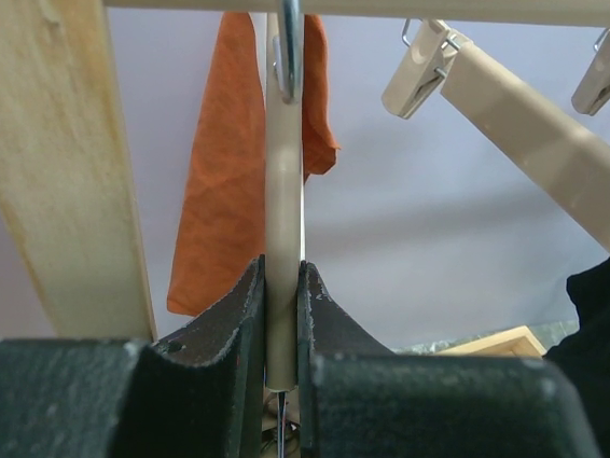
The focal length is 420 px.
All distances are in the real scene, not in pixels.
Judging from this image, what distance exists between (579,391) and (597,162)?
1.344 feet

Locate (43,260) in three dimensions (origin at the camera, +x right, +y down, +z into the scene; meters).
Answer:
(-0.040, 0.005, 0.064)

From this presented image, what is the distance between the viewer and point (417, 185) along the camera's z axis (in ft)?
1.423

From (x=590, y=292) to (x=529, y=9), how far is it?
605 millimetres

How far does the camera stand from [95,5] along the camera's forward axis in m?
0.045

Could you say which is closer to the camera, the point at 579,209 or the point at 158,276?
the point at 579,209

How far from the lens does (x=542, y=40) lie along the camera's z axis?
1.170 feet

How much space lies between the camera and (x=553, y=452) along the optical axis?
0.029 meters

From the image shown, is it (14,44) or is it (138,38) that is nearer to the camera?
(14,44)

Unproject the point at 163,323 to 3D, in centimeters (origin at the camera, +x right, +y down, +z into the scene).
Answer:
(-16.4, 10.9, 48.7)

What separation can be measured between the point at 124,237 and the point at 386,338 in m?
0.613

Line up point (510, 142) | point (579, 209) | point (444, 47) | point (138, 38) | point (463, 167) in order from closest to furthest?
point (579, 209), point (510, 142), point (444, 47), point (138, 38), point (463, 167)

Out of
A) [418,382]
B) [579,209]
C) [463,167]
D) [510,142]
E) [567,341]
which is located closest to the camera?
[418,382]

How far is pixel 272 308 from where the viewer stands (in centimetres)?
11.8

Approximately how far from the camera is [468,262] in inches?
21.84

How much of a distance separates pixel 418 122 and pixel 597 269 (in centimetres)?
37.1

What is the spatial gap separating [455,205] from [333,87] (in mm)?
216

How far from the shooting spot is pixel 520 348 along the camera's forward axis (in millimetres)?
662

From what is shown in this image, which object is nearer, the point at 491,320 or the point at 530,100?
the point at 530,100

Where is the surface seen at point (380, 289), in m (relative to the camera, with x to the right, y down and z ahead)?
(0.098, 0.078, 0.547)

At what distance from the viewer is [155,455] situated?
0.040 meters

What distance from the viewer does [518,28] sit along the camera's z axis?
34.4 cm
